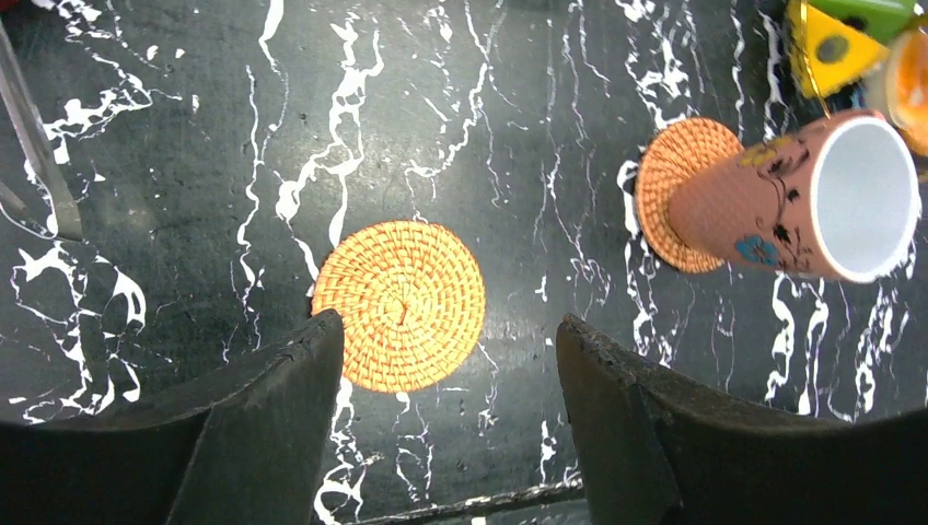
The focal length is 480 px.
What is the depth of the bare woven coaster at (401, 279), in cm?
27.6
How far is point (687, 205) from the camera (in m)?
0.301
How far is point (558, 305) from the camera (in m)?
0.305
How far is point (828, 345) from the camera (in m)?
0.393
